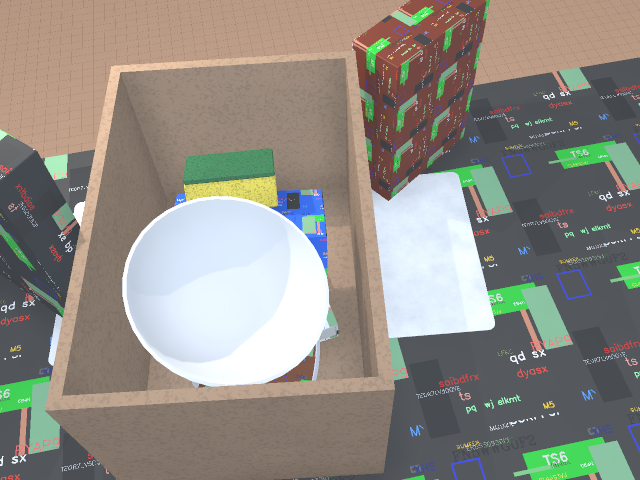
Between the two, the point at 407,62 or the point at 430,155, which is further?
the point at 430,155

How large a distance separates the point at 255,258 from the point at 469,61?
1.232 feet

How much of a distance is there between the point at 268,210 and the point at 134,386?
9.47 inches

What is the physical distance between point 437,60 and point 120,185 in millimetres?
368

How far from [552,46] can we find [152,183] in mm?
1850

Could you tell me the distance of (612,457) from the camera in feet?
2.217

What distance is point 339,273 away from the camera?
80.8 cm

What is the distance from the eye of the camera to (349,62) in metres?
0.700

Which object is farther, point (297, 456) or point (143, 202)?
point (143, 202)

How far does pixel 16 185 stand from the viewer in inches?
22.27

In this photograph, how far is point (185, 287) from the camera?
1.985 ft

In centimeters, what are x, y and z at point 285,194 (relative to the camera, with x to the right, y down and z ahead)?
(-3.6, -4.8, 70.7)

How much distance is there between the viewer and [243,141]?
80.1cm

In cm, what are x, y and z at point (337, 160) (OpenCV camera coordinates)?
(2.2, -10.0, 83.7)

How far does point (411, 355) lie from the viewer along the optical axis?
0.748m

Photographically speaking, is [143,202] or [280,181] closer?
[143,202]

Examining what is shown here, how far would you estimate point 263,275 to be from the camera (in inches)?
24.76

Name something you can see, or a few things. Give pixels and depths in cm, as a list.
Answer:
- box [417,85]: 74.1 cm
